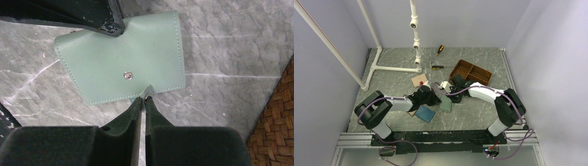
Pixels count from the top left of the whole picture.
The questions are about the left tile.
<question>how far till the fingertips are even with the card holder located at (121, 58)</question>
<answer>Approximately 0.021 m</answer>
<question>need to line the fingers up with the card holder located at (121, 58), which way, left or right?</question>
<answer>Left</answer>
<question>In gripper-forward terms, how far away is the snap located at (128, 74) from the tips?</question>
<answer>Approximately 0.015 m</answer>
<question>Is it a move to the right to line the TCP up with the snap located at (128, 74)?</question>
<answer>No</answer>
